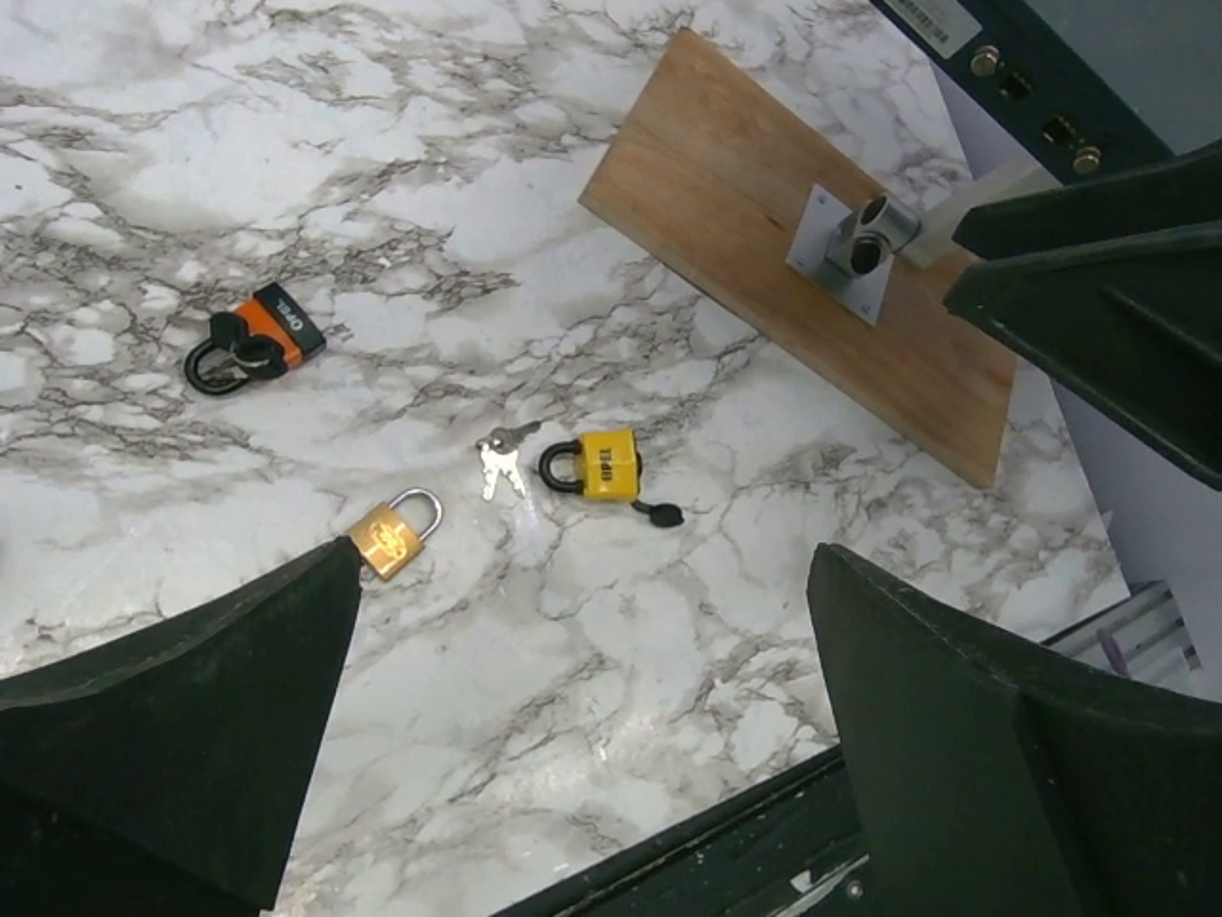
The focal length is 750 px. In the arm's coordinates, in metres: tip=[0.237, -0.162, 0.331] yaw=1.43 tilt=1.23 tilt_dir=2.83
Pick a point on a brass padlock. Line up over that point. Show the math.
Brass padlock: at (392, 535)
Where the gripper would land: (364, 657)
Offset right in the picture ≈ 0.007 m
Offset up in the picture ≈ 0.069 m
Picture right, in the arm's axes = (cos(yaw), sin(yaw)) = (cos(1.43), sin(1.43)) = (0.140, 0.990)
Picture up, in the arm's axes = (-sin(yaw), cos(yaw)) = (-0.990, 0.140)
Move = offset right × picture right + offset up × picture up = 0.007 × (0.140, 0.990) + 0.069 × (-0.990, 0.140) = (-0.067, 0.017) m
New position = tip + move = (0.237, -0.162) + (-0.067, 0.017) = (0.170, -0.145) m
Length of the move = √((-0.067)² + 0.017²) = 0.069 m
Lined up already (within 0.02 m)? 0.069 ≥ 0.02, so no
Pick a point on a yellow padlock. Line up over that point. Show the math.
Yellow padlock: at (602, 465)
Where the gripper would land: (364, 657)
Offset right in the picture ≈ 0.133 m
Offset up in the picture ≈ 0.124 m
Picture right, in the arm's axes = (cos(yaw), sin(yaw)) = (cos(1.43), sin(1.43)) = (0.140, 0.990)
Picture up, in the arm's axes = (-sin(yaw), cos(yaw)) = (-0.990, 0.140)
Move = offset right × picture right + offset up × picture up = 0.133 × (0.140, 0.990) + 0.124 × (-0.990, 0.140) = (-0.104, 0.149) m
New position = tip + move = (0.237, -0.162) + (-0.104, 0.149) = (0.133, -0.013) m
Length of the move = √((-0.104)² + 0.149²) = 0.182 m
Lined up already (within 0.02 m)? 0.182 ≥ 0.02, so no
